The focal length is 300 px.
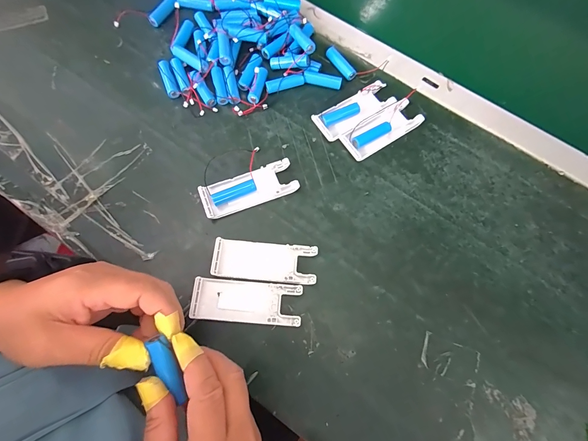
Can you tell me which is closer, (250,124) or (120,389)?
(120,389)

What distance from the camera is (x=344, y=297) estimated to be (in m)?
0.32

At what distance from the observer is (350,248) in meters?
0.33

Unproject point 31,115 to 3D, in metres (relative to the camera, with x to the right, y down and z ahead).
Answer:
(-0.309, -0.124, 0.357)

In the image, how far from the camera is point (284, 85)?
38.5cm

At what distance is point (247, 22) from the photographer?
0.40 meters

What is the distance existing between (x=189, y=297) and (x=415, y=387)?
0.769 feet

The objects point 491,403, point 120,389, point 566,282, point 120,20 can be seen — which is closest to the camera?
point 120,389

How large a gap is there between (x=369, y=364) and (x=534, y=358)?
16.7 centimetres

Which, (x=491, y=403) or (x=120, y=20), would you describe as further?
(x=120, y=20)

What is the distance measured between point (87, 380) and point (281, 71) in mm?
384

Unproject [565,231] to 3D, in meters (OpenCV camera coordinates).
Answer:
(0.312, 0.013, 0.348)

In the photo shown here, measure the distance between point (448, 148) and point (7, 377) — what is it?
470 millimetres

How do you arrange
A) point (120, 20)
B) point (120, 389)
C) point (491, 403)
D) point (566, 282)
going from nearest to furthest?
1. point (120, 389)
2. point (491, 403)
3. point (566, 282)
4. point (120, 20)

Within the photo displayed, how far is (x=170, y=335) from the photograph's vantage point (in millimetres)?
209

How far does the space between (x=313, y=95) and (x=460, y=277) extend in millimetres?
279

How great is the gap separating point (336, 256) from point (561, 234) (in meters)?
0.26

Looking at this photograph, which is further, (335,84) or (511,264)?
(335,84)

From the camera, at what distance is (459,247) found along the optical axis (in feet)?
1.11

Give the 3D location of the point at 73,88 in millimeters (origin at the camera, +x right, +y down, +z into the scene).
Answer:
(-272, -163, 373)

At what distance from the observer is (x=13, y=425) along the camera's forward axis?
19.4 cm

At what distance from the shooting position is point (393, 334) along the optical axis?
30.5 cm

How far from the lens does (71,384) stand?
0.757 ft
